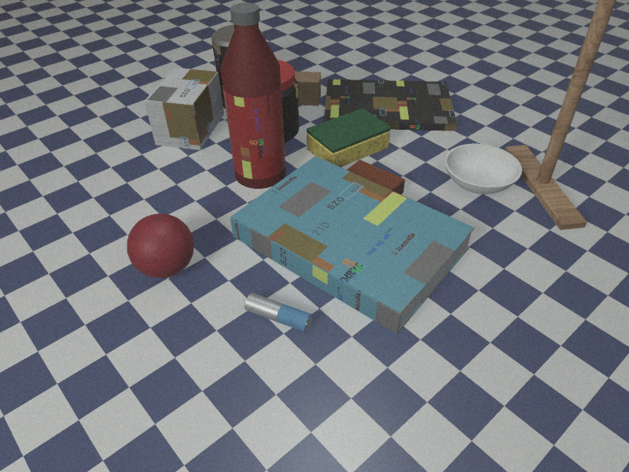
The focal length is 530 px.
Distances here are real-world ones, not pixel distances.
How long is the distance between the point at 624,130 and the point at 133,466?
76.1 cm

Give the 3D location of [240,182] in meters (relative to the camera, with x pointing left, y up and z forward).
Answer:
(0.094, 0.068, 0.669)

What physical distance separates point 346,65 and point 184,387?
25.72 inches

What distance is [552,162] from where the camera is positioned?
24.65 inches

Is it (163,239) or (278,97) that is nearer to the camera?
(163,239)

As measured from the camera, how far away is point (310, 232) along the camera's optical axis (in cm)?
56.0

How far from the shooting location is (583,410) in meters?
0.440

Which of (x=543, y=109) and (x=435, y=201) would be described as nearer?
(x=435, y=201)

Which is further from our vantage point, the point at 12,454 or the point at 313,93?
the point at 313,93

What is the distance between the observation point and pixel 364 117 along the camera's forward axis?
725mm

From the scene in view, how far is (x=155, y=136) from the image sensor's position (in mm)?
729

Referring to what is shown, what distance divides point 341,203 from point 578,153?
0.358 metres

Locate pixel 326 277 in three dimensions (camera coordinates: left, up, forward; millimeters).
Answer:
(-12, -41, 522)

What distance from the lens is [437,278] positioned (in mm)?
537

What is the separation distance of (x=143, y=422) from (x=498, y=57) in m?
0.837

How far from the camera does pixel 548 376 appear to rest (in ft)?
1.522

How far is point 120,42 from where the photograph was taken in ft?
3.281
